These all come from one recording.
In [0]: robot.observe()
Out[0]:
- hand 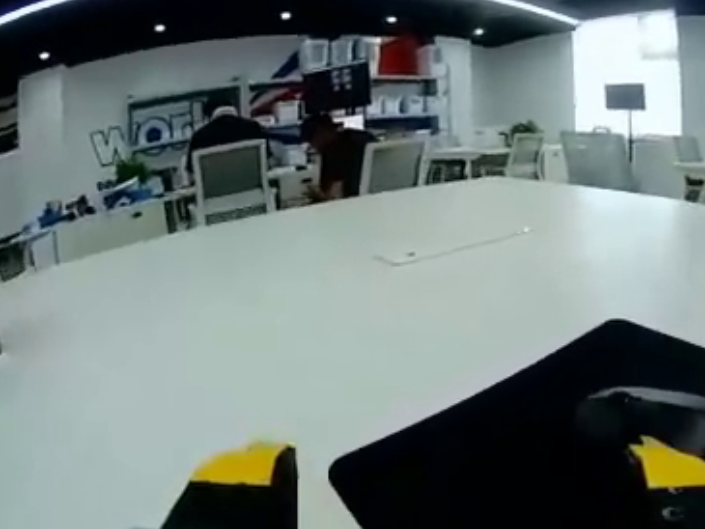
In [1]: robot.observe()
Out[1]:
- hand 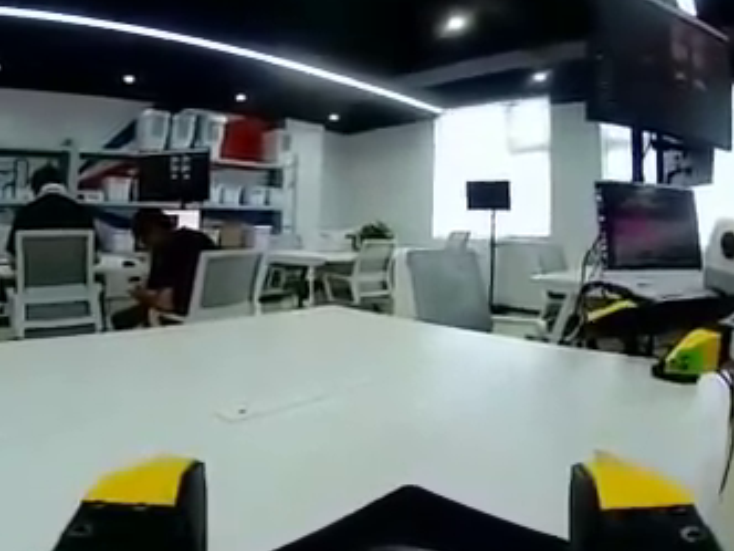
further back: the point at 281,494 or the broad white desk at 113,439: the broad white desk at 113,439
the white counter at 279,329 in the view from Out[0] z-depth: 36.6 centimetres
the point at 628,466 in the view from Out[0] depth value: 7.0 centimetres
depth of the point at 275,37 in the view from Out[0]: 492.5 centimetres
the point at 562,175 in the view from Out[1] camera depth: 499.5 centimetres
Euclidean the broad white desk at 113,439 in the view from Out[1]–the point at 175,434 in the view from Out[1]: 8.3 centimetres
